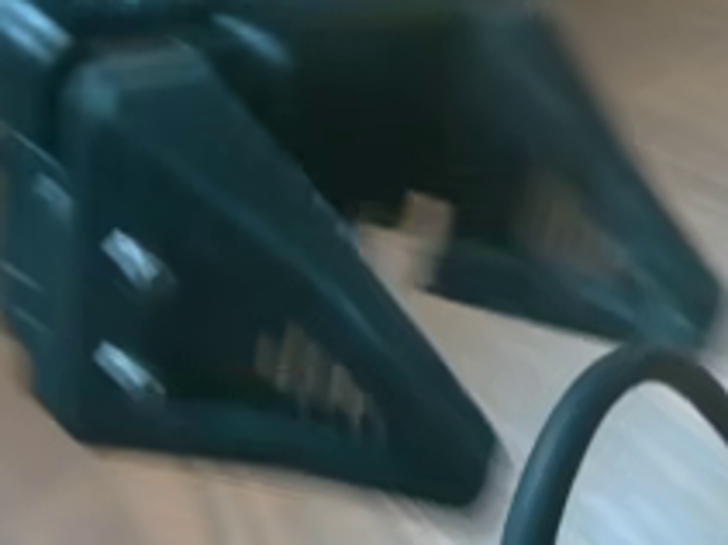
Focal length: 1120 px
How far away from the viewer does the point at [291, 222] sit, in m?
0.16 m.
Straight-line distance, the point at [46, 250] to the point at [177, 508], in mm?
536 mm.
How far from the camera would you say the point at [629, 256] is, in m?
0.20 m.
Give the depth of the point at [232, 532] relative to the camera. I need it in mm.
658 mm.
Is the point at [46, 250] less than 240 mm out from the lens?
Yes.
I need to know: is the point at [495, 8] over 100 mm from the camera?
Yes.
